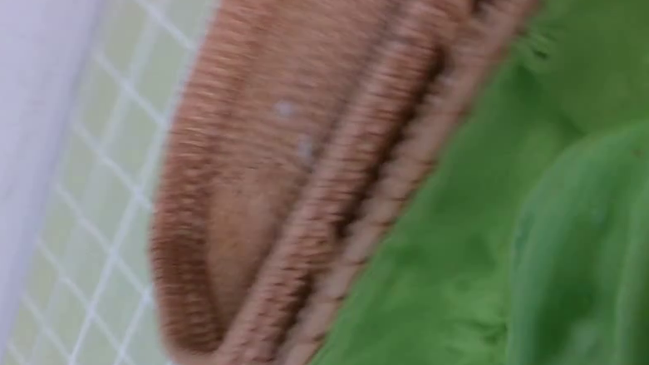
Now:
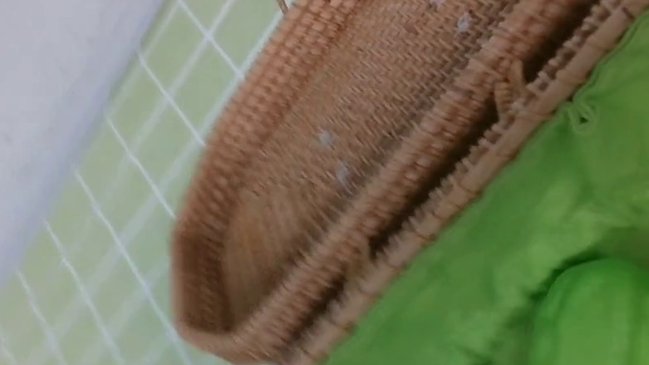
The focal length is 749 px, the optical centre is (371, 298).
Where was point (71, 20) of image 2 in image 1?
[7, 26]
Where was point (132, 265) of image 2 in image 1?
[130, 273]
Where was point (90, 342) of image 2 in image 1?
[108, 360]
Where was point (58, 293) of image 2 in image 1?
[68, 314]
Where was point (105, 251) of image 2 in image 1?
[102, 263]
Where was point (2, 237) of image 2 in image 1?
[2, 266]
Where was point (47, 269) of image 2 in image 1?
[52, 291]
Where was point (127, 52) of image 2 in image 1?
[77, 47]
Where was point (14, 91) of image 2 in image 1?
out of view
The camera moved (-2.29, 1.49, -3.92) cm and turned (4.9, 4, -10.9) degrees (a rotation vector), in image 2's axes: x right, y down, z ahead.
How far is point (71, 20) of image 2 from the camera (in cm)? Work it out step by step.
Match in image 1: (7, 26)
Lens distortion: small
With the camera's turn undone = (7, 26) rotated by (-4.9, -4, 10.9) degrees = (6, 20)
Shift in x = 6 − 71 = -65 px
Pixels from centre = 6 − 371 = -365 px
Depth = (focal length × move right − pixels from centre × move ahead) / shift = (749 × (-2.29) − (-365) × (-3.92)) / (-65) = (-1715.21 − 1430.8) / (-65) = -3146.01 / (-65) = 48.4 cm
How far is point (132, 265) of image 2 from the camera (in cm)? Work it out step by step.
Match in image 1: (130, 273)
Lens distortion: small
With the camera's turn undone = (130, 273) rotated by (-4.9, -4, 10.9) degrees = (75, 286)
Shift in x = 75 − 132 = -57 px
Pixels from centre = 75 − 371 = -296 px
Depth = (focal length × move right − pixels from centre × move ahead) / shift = (749 × (-2.29) − (-296) × (-3.92)) / (-57) = (-1715.21 − 1160.32) / (-57) = -2875.53 / (-57) = 50.4 cm
